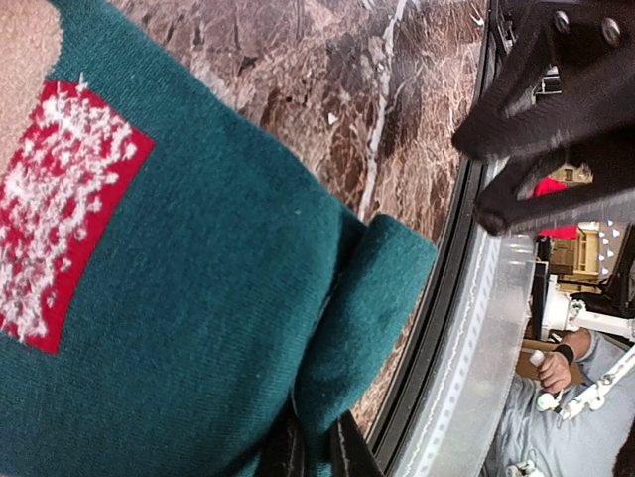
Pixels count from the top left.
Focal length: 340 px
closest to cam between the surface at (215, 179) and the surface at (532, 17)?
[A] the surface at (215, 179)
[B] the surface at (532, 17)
A
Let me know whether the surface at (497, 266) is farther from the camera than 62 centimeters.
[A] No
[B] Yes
A
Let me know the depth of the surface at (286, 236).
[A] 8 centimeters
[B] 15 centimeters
A
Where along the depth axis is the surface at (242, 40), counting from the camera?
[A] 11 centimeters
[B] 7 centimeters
B
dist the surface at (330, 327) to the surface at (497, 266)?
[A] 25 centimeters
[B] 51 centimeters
A
